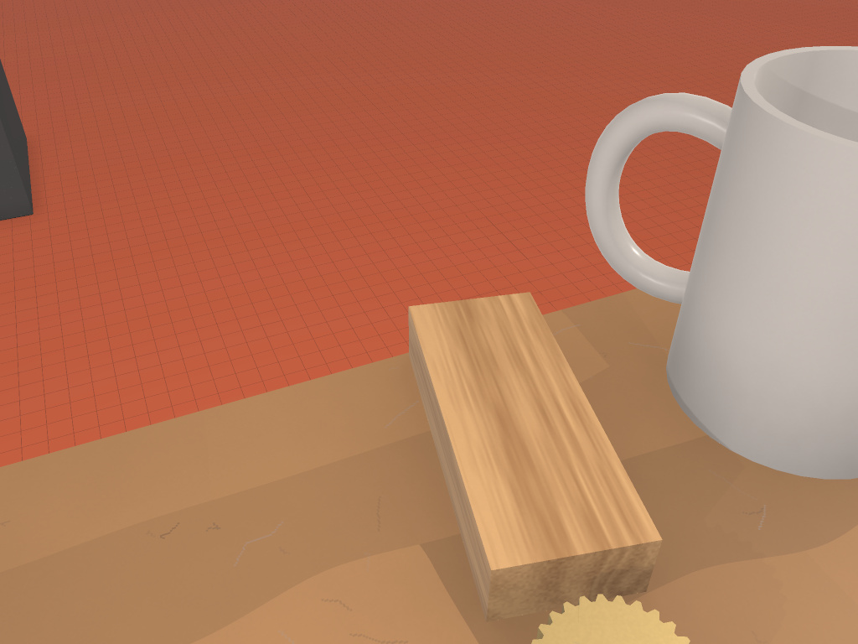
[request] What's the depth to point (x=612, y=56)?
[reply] 313.3 centimetres
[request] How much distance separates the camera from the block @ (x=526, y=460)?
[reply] 17.9 centimetres
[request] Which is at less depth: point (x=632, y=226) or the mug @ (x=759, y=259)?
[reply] the mug @ (x=759, y=259)
